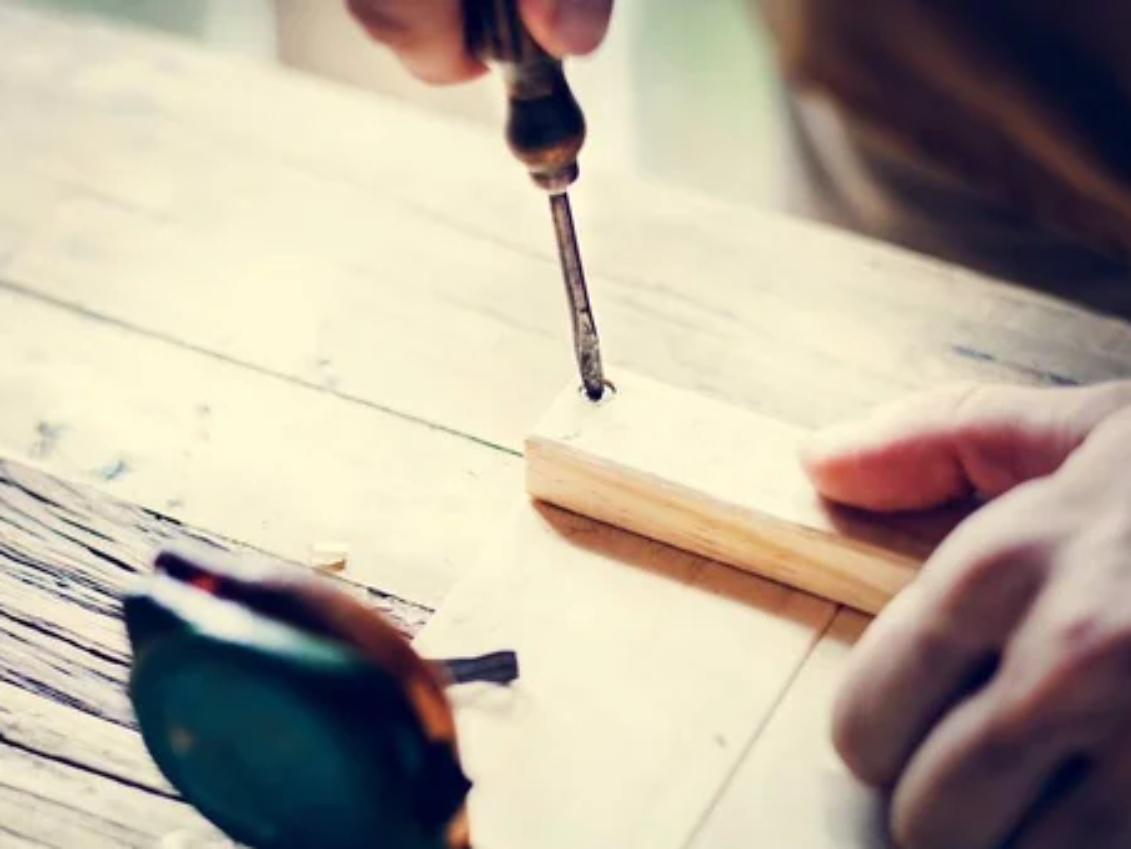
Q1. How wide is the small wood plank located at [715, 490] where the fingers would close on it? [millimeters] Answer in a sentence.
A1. The real width of the small wood plank located at [715, 490] is roughly 33 mm.

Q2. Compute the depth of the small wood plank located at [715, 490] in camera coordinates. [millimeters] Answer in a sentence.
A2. The photo places the small wood plank located at [715, 490] at a depth of 533 mm.

